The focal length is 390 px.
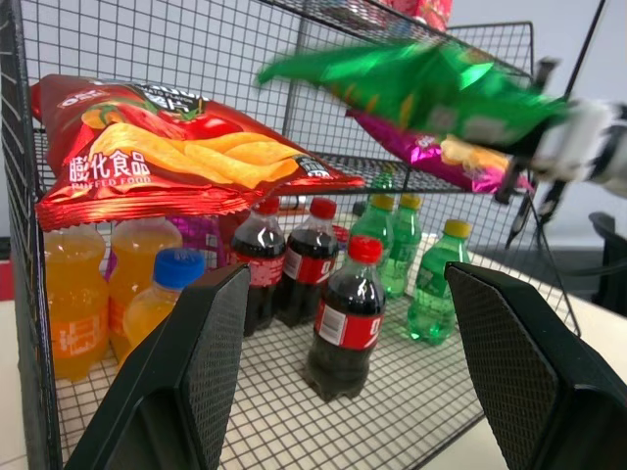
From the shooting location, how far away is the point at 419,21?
15.77 inches

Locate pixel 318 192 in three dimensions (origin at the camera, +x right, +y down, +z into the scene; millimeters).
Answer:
(3, -24, 196)

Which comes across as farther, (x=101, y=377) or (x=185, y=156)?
(x=101, y=377)

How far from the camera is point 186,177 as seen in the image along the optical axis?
0.527 feet

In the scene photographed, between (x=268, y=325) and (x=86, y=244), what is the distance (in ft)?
0.675

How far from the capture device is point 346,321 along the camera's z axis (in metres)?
0.325

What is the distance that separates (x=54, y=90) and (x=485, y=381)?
0.244m

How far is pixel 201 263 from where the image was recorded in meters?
0.229

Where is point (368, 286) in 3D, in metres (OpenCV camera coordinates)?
(0.047, 0.040, 0.330)

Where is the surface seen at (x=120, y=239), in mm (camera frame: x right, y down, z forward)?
(-154, 0, 307)

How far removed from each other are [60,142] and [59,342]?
20.3 cm

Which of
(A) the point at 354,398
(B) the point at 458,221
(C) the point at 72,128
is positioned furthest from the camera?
(B) the point at 458,221

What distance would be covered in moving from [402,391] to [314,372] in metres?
0.100

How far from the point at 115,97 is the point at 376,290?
0.785 ft

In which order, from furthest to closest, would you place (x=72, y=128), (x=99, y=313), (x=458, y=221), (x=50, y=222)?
1. (x=458, y=221)
2. (x=99, y=313)
3. (x=72, y=128)
4. (x=50, y=222)

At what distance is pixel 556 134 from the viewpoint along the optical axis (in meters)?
0.244

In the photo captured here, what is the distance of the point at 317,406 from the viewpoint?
0.345 metres

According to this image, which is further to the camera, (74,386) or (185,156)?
(74,386)

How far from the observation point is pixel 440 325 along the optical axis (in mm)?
458

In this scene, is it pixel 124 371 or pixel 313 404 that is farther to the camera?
pixel 313 404

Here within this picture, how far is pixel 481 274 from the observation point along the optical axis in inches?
3.47

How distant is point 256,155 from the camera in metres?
0.203

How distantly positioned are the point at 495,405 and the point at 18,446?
1.035 feet
